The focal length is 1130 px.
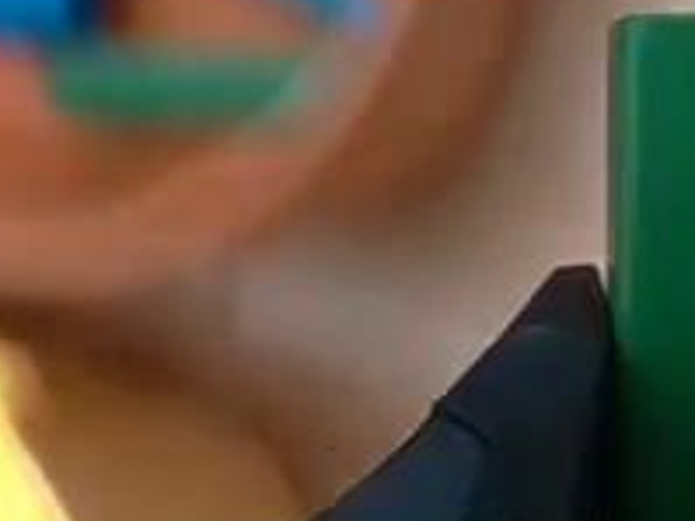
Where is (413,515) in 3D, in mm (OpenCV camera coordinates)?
(4, 14, 64)

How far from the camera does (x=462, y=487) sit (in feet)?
0.218

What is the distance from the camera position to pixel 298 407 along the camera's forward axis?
25.8 cm

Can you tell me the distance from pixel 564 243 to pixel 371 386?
0.052 metres

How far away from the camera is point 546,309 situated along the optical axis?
3.73 inches

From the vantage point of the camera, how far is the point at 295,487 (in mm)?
249

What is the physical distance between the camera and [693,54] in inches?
3.21

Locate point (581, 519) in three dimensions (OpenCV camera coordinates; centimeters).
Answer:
(1.4, 1.5, 6.6)

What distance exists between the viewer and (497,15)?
230 millimetres

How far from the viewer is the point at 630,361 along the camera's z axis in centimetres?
8.4

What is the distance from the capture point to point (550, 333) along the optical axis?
0.088 metres

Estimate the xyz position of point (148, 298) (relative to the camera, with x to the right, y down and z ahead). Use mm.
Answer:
(-43, 8, 271)

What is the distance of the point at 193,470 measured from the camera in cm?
22.3
